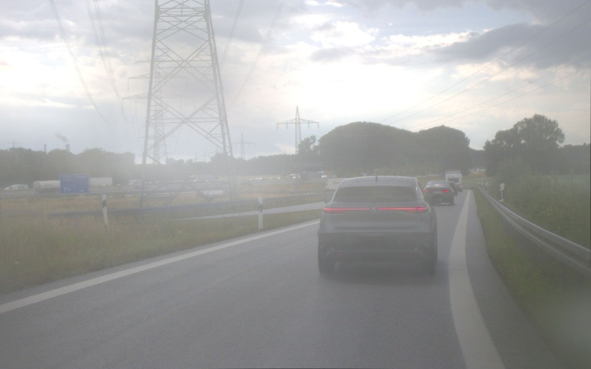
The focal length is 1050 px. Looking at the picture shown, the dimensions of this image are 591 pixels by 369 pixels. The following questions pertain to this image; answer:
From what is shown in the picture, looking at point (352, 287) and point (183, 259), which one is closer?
point (352, 287)

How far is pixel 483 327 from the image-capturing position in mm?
10631

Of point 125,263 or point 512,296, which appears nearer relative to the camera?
point 512,296

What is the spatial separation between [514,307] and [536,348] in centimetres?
280

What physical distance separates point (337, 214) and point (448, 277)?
1758mm

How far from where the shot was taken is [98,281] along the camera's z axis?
14.9 meters

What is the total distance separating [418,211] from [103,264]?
6271 millimetres

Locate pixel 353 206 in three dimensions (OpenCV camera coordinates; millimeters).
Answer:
(845, 358, 14794)

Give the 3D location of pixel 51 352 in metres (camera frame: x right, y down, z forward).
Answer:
(-2.04, 1.44, 8.89)

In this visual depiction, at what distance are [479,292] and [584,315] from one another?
3.01m

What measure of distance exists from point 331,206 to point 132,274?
11.7ft

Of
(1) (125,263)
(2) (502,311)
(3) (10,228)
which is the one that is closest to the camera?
(2) (502,311)

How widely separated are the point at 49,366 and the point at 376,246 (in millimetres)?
7135

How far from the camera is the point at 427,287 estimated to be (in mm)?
14605

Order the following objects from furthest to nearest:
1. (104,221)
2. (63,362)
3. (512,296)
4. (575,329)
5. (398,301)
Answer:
(104,221) → (398,301) → (512,296) → (575,329) → (63,362)

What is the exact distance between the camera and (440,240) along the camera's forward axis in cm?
1469

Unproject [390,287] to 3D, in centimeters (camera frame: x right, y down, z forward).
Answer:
(136, 148, 1470)

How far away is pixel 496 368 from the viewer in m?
8.39

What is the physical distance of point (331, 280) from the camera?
1473 centimetres

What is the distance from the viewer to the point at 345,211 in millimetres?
14796

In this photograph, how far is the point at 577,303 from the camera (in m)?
12.0

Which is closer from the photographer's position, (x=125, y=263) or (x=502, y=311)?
(x=502, y=311)

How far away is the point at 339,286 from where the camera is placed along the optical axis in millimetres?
14791
